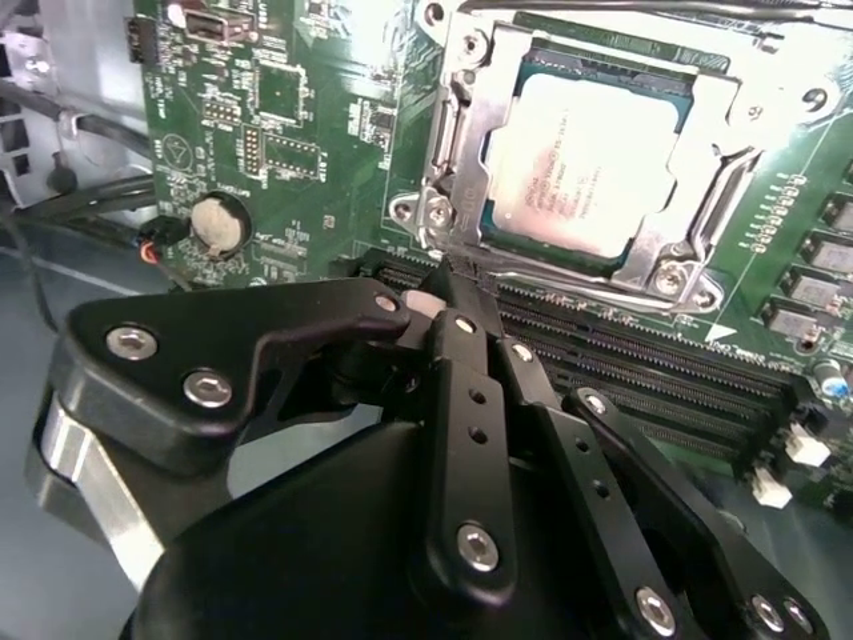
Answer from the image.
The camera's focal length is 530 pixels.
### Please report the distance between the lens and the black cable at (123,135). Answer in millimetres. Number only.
203

